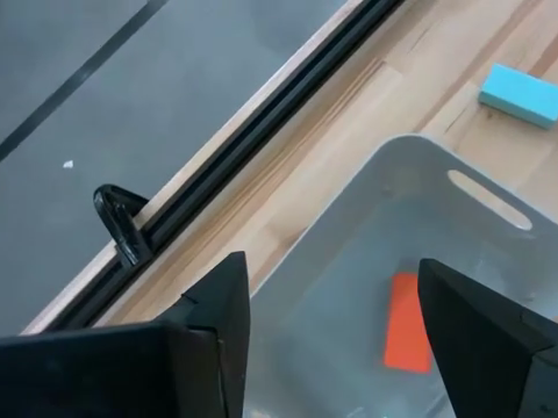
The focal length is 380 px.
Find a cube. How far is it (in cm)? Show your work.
Location: (516, 93)
Opposite edges: (515, 116), (531, 75)
Apparent size = √((531 − 515)² + (116 − 75)²) = 44 px
Actual size ≈ 3.4 cm
Distance = focal length × actual size ÷ apparent size = 380 × 3.4 ÷ 44 = 29.4 cm
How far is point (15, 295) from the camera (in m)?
1.371
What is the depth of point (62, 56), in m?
1.600
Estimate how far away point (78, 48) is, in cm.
159.3
